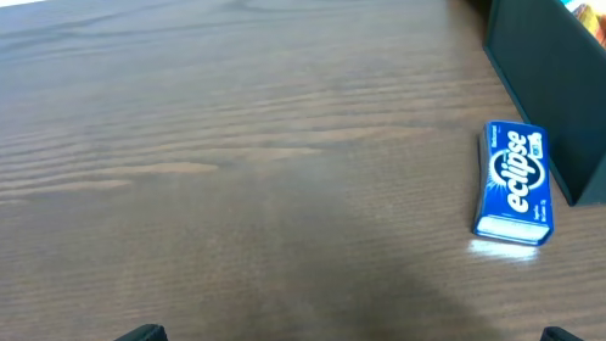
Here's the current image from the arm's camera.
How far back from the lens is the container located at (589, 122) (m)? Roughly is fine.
0.21 metres
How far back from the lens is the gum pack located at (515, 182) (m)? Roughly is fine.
0.22 metres
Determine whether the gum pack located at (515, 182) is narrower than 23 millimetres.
no
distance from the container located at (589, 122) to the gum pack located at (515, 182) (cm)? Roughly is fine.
5 centimetres
